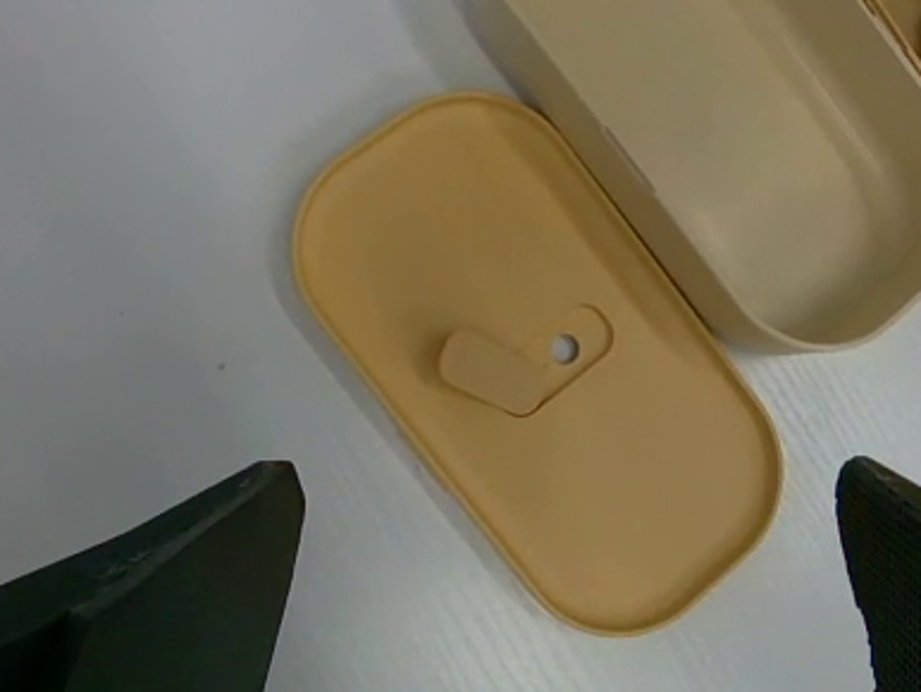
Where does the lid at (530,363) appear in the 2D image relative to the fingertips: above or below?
above
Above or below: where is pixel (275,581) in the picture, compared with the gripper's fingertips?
below
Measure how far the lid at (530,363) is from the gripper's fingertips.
15.6 cm
